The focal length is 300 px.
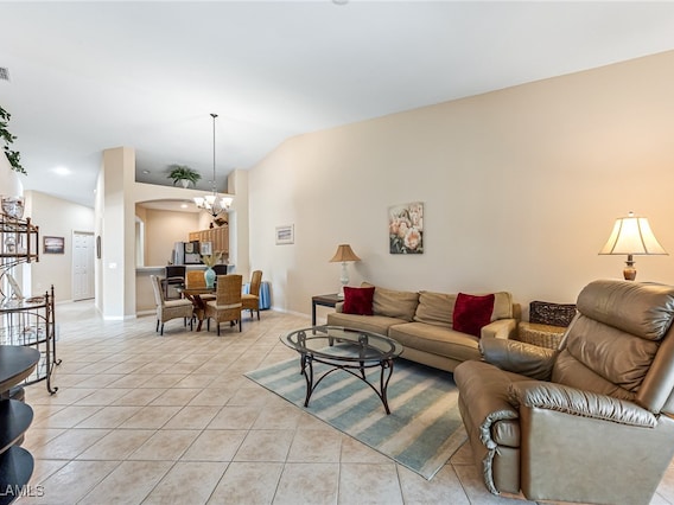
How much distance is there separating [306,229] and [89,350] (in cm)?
365

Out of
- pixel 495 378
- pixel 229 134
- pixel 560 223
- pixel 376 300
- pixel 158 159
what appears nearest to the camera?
pixel 495 378

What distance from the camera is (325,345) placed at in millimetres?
4098

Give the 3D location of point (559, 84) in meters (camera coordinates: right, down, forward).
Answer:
(2.27, -1.71, 3.04)

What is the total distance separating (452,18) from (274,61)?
172 cm

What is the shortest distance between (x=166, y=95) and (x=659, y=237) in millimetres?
5681

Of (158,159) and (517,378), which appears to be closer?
(517,378)

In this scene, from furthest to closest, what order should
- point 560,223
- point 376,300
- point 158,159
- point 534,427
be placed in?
1. point 158,159
2. point 376,300
3. point 560,223
4. point 534,427

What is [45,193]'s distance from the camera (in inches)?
325

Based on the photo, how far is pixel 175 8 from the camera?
2.47 metres

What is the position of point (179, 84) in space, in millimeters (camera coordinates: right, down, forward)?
(-1934, -2073, 3767)

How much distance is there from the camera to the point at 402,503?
5.09 feet

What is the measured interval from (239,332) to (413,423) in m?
3.44

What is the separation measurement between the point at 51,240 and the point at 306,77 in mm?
8998

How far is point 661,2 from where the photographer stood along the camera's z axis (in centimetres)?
213

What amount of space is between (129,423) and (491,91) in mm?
4749

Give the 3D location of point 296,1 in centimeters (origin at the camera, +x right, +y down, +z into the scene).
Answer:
(-31, -194, 235)

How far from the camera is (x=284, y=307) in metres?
6.41

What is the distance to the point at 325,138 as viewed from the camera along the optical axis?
538cm

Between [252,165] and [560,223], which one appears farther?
[252,165]

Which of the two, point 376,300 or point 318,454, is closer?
point 318,454

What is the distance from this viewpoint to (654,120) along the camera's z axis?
101 inches

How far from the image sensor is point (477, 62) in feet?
9.71
